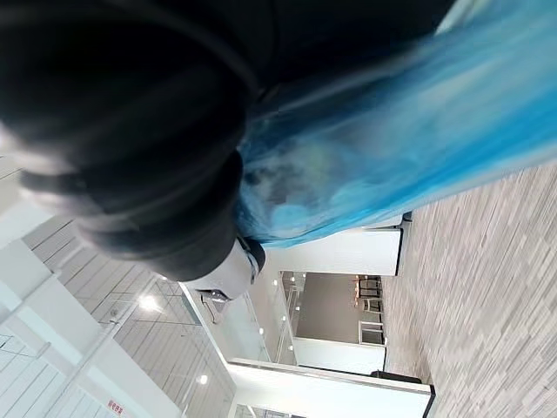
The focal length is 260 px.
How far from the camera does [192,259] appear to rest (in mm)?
75

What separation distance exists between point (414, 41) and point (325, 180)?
45 mm

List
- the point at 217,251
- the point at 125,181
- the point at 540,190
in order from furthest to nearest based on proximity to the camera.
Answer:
the point at 540,190 → the point at 217,251 → the point at 125,181

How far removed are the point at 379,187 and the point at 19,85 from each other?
121mm

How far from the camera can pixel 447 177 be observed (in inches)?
5.43

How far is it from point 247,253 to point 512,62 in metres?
0.106

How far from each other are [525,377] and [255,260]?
5.922 feet

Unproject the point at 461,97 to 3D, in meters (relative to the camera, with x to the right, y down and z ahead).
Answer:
(0.084, -0.054, 0.115)

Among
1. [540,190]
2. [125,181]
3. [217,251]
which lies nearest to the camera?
[125,181]

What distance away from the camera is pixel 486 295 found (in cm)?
163.3

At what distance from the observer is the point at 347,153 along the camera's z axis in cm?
8.6

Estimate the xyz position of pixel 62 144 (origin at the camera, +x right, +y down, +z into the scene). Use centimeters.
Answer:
(-3.7, -1.3, 4.6)

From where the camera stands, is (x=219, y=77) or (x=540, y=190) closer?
(x=219, y=77)

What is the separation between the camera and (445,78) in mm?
78

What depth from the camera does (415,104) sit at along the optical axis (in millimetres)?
83

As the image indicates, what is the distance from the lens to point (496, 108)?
0.117 meters

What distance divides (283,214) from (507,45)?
0.084 meters

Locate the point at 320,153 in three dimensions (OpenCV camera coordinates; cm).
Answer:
(1.6, -2.1, 8.5)

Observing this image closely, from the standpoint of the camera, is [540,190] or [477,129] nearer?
[477,129]

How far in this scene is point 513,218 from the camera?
1372mm

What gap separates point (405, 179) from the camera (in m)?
0.137

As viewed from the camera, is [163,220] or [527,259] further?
[527,259]

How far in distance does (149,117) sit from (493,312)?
6.914 feet
